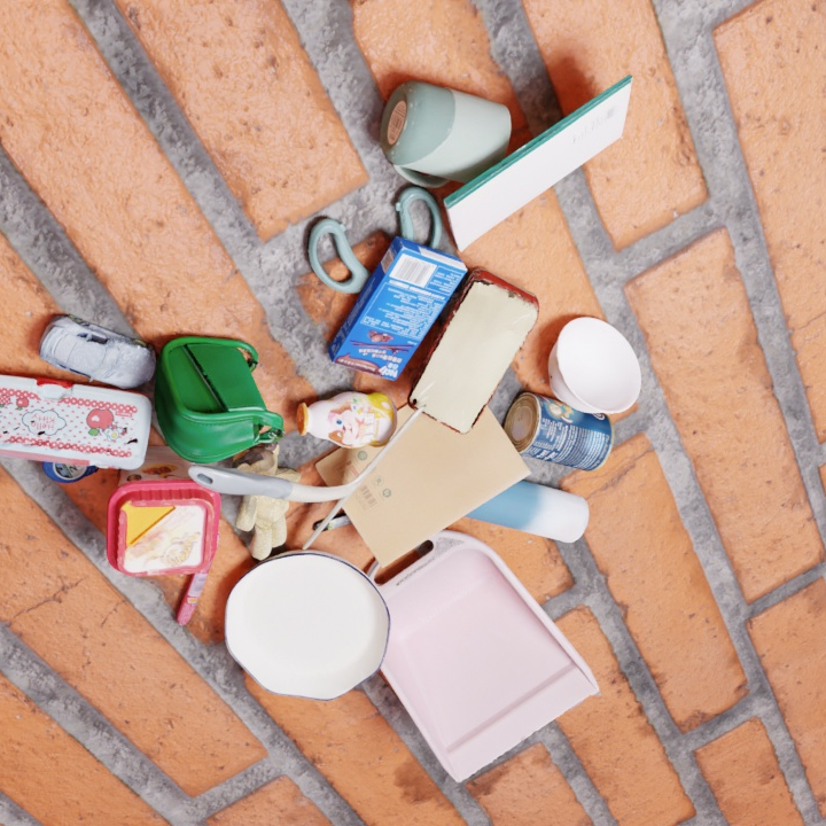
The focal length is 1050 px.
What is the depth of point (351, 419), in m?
1.15
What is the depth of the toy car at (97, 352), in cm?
107.7
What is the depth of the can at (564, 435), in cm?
125.9
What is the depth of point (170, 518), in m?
1.08
